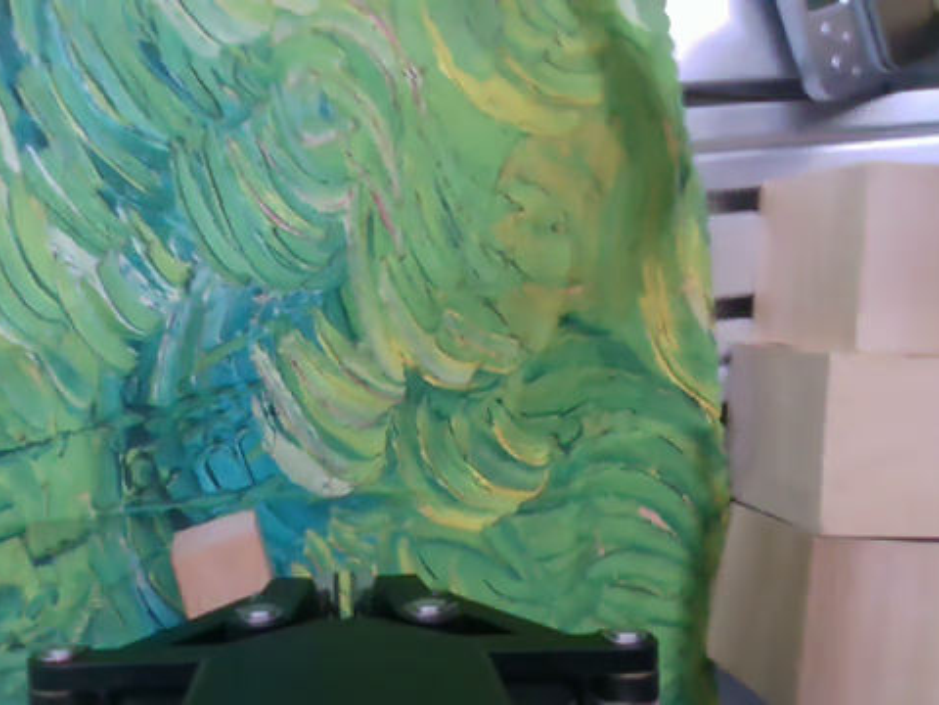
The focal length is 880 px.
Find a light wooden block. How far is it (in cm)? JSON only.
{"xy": [851, 422], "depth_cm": 27.8}
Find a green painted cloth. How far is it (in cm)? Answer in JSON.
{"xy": [190, 261], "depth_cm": 30.6}
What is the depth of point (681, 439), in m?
0.33
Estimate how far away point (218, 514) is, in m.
0.31
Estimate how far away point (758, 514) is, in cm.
31.6
